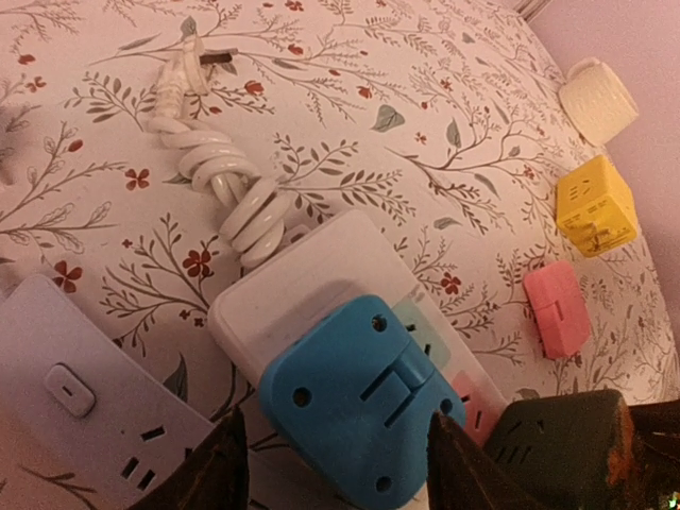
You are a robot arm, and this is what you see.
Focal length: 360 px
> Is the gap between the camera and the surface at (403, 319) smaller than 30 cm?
Yes.
